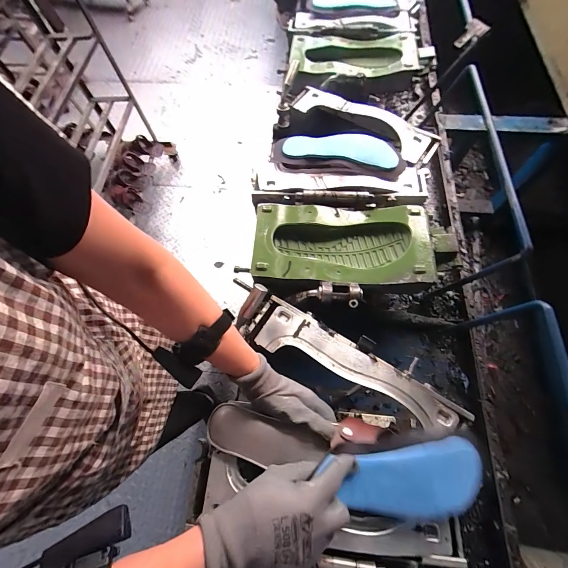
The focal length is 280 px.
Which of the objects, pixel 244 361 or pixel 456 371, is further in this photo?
pixel 456 371

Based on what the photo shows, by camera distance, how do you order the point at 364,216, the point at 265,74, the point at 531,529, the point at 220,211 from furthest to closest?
the point at 265,74
the point at 220,211
the point at 531,529
the point at 364,216

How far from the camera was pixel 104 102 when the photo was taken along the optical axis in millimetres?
1490

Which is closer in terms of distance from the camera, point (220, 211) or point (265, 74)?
point (220, 211)

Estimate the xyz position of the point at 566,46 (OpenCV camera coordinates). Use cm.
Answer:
(111.4, -93.6, 112.2)

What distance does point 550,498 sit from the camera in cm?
101.7

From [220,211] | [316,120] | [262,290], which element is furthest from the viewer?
[220,211]

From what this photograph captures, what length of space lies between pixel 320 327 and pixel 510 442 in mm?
1201

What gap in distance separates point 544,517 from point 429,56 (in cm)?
155.3

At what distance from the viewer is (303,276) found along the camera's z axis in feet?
1.74

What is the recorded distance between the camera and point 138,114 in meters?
1.54

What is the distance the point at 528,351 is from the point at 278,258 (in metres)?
1.31

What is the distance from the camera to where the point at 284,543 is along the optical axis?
28.6 centimetres

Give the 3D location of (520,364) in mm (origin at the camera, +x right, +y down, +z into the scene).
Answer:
(1020, 347, 1230)

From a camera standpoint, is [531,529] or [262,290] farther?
[531,529]

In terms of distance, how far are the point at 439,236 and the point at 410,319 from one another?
7.45 inches

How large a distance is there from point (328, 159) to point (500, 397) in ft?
4.03

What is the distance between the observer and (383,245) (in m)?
0.58

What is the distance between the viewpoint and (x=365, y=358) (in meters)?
0.46

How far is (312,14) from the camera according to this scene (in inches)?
34.62

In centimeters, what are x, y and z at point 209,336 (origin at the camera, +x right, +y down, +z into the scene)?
(-9.8, 6.9, 37.5)

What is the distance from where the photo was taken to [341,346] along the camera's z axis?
0.48 metres
